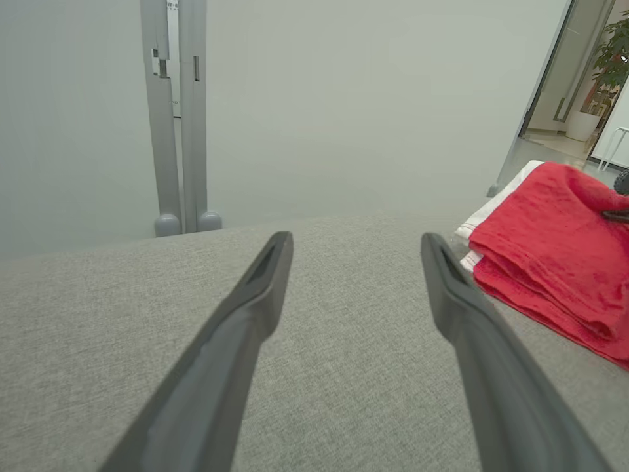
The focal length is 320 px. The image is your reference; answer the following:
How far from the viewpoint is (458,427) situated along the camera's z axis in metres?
0.17

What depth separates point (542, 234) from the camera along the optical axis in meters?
0.29

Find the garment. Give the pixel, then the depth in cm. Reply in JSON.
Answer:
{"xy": [570, 263], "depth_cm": 26.2}

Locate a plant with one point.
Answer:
[616, 59]

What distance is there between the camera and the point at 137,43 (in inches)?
17.44

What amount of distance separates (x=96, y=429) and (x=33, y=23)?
0.48 meters

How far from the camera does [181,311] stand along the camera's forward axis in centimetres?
21.7

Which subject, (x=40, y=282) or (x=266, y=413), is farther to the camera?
(x=40, y=282)

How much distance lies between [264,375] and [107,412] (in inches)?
2.88

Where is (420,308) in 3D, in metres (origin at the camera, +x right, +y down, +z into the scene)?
(0.083, 0.056, 0.243)

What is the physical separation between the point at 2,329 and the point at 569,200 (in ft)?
1.49

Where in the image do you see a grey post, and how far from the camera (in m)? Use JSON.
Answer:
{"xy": [174, 118], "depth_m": 0.513}

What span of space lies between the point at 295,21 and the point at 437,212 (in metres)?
0.38

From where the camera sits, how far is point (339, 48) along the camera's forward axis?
55.9 cm

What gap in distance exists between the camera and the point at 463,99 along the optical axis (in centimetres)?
74.3

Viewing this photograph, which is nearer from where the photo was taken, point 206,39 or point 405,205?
point 206,39

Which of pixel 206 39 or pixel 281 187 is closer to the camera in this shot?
pixel 206 39

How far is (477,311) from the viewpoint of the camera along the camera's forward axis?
2.90 inches

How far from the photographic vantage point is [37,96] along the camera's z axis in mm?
424

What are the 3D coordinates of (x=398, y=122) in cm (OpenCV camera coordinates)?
(18.8, -25.6, 69.4)
